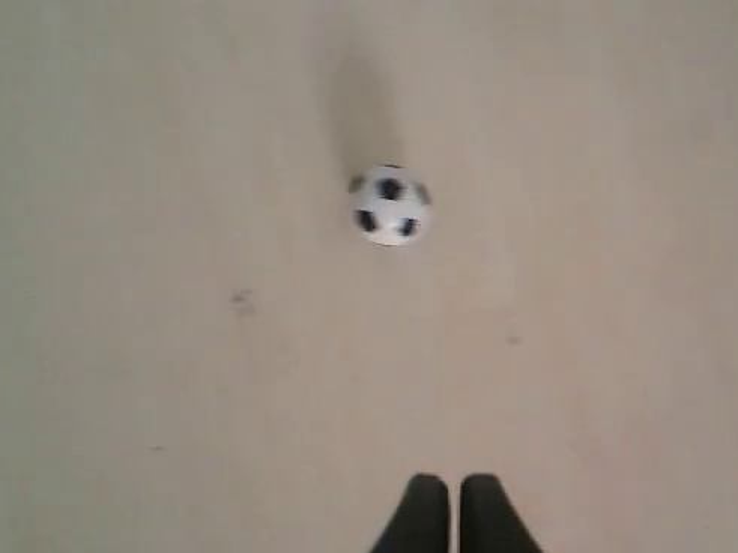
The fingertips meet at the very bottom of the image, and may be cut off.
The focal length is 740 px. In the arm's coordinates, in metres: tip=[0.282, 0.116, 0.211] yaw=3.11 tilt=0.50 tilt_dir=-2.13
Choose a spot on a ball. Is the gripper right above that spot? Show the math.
Ball: pixel (390, 199)
Where the gripper would land: (323, 434)
Error right in the image ≈ 0.020 m
Error up in the image ≈ 0.100 m
Image right, in the arm's axes = (cos(yaw), sin(yaw)) = (cos(3.11), sin(3.11)) = (-1.000, 0.032)
Image up, in the arm's axes = (-sin(yaw), cos(yaw)) = (-0.032, -1.000)
Move = error right × image right + error up × image up = 0.020 × (-1.000, 0.032) + 0.100 × (-0.032, -1.000) = (-0.023, -0.099) m
New position = tip + move = (0.282, 0.116) + (-0.023, -0.099) = (0.259, 0.017) m
Distance to move = √((-0.023)² + (-0.099)²) = 0.102 m
Lined up (within 0.02 m)? 0.102 ≥ 0.02, so no
